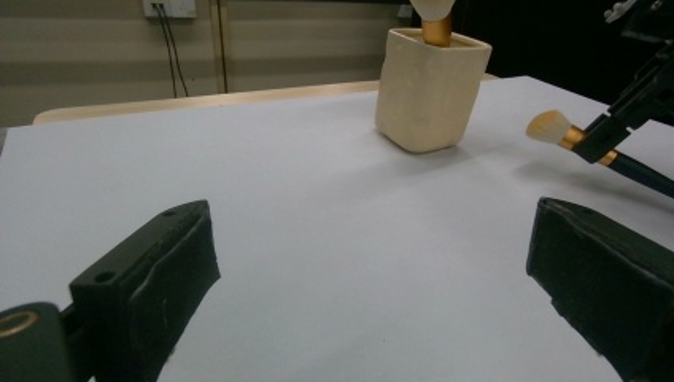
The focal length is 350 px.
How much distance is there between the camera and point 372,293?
20.9 centimetres

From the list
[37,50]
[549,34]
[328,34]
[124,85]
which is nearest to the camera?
[549,34]

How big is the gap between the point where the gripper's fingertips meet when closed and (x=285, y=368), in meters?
0.10

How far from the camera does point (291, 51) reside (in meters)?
1.57

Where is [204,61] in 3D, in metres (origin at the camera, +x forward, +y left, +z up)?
(1.392, 0.534, 0.526)

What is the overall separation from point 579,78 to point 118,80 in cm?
151.3

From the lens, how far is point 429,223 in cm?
27.0

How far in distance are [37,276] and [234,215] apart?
0.12 metres

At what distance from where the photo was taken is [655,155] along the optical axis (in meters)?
0.42

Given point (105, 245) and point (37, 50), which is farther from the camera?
point (37, 50)

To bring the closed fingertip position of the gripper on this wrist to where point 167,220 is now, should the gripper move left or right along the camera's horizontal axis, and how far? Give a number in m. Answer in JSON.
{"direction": "left", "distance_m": 0.050}

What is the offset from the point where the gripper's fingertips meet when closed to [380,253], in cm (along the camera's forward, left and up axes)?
(12.5, -2.0, -3.7)

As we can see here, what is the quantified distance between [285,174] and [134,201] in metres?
0.12

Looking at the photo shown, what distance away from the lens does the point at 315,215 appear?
0.866ft

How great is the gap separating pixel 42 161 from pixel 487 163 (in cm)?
41.3

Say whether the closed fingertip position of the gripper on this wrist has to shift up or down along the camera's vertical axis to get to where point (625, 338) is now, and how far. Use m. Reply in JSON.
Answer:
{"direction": "down", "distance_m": 0.022}

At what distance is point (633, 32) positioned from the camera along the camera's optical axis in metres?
0.29

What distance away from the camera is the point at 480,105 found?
511 millimetres

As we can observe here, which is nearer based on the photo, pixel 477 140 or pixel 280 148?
pixel 280 148

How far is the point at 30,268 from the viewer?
198 millimetres

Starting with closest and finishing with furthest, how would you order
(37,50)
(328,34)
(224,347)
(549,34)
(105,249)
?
(224,347), (105,249), (549,34), (37,50), (328,34)

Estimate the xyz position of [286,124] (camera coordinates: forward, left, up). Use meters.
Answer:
(0.391, 0.055, 0.075)

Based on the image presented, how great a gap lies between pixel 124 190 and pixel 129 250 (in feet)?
0.77

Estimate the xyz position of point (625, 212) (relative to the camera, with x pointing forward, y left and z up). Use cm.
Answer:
(31.0, -26.3, -2.0)

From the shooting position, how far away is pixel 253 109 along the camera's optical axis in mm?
417

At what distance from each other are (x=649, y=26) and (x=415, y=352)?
321mm

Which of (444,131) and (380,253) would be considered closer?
(380,253)
